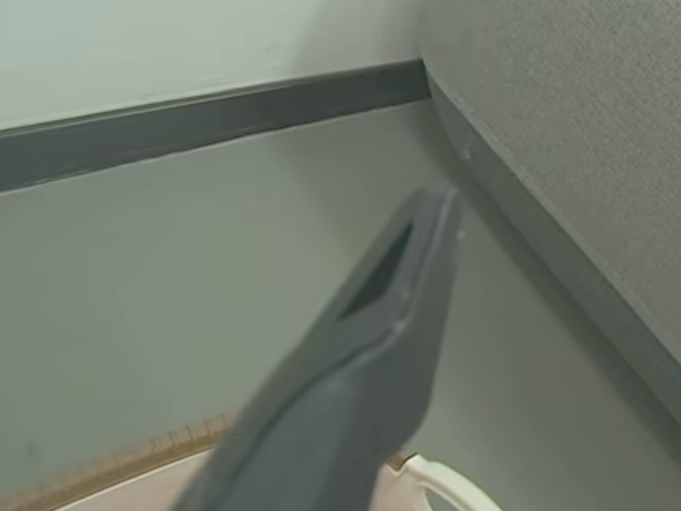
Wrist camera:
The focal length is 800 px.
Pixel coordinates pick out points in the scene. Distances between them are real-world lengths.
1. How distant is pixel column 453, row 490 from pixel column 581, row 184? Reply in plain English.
Close to 8.6 inches.
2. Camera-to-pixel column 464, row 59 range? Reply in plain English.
21.2 inches, roughly.
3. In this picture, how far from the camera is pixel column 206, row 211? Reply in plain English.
That's 24.6 inches.
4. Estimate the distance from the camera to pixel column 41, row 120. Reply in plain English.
23.3 inches, roughly.
